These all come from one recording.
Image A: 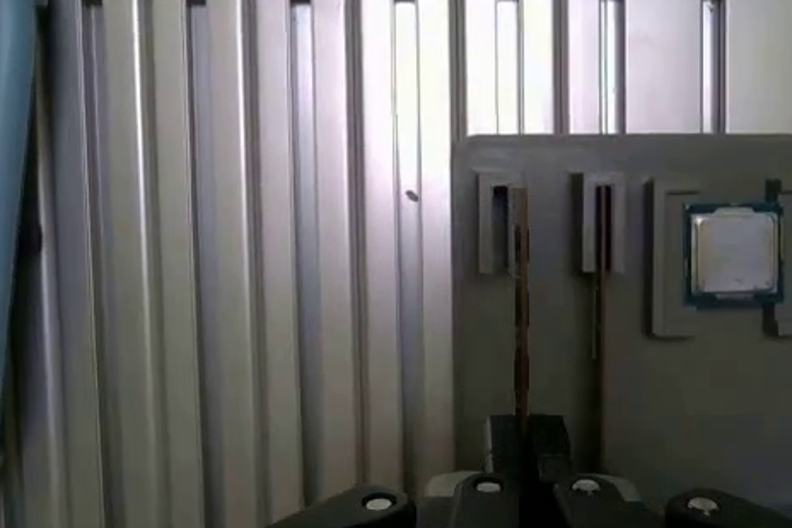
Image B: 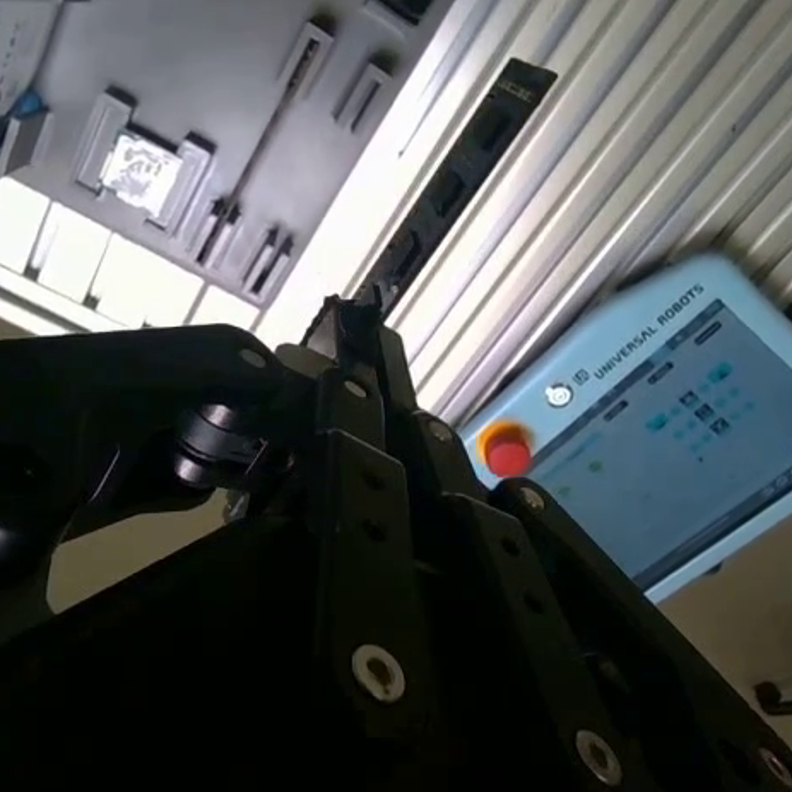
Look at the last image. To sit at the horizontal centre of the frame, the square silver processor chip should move right.
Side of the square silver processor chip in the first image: right.
